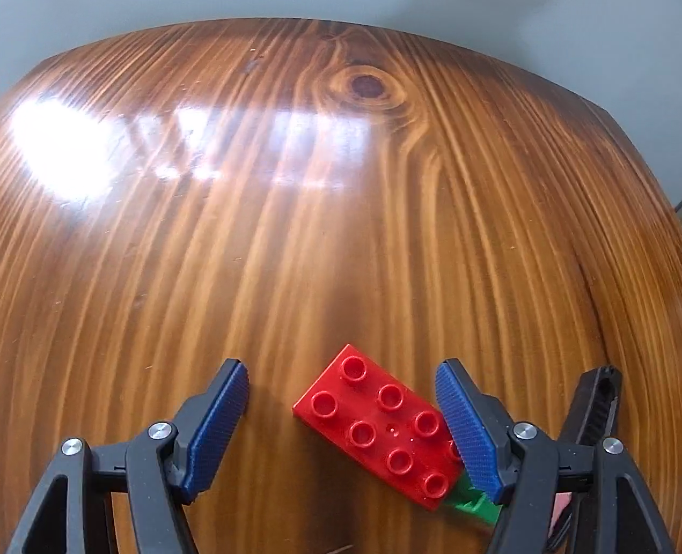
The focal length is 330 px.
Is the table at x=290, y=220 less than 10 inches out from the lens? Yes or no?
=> Yes.
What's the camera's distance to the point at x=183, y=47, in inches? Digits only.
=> 10.2
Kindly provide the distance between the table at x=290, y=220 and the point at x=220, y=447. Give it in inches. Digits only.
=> 4.3
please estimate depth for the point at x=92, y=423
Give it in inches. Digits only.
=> 3.9
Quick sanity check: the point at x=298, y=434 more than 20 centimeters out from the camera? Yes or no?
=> No.
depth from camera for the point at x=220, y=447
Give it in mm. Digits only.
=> 85
